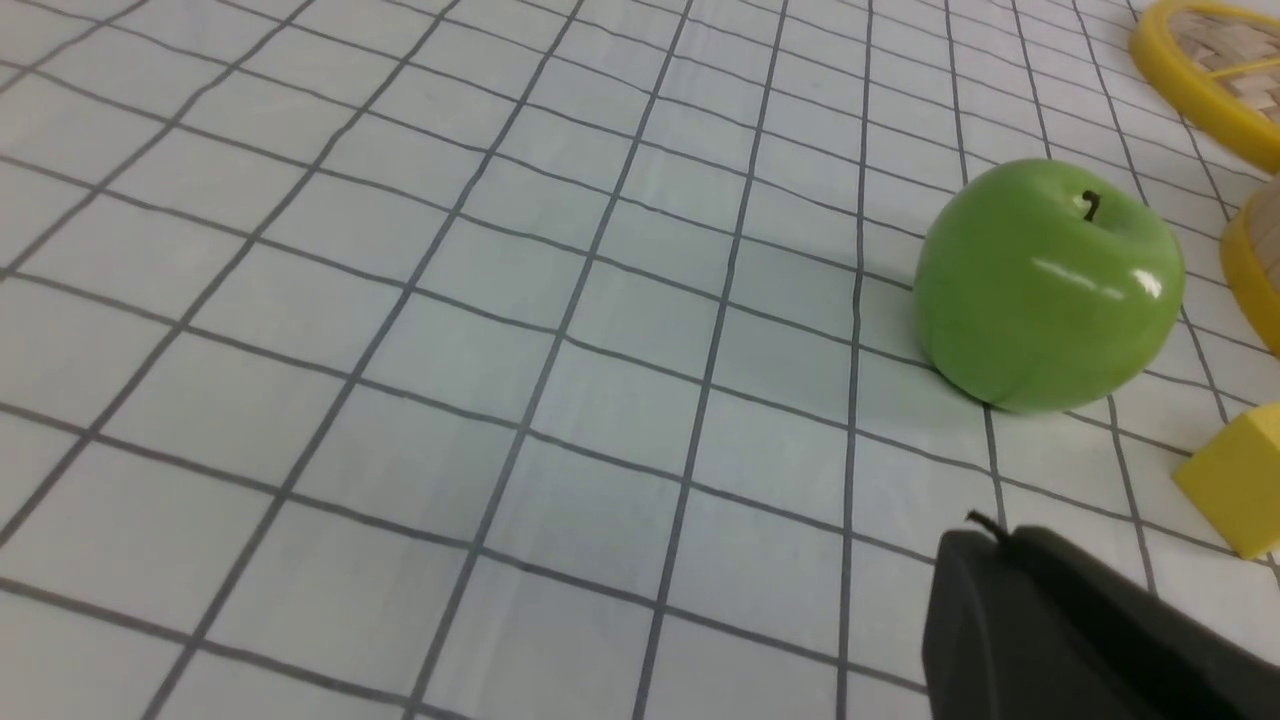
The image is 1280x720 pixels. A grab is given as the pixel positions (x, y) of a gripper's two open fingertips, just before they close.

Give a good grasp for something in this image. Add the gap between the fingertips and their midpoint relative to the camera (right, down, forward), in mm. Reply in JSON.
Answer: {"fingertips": [[924, 212], [1165, 372]], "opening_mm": 90, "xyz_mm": [128, -27, 295]}

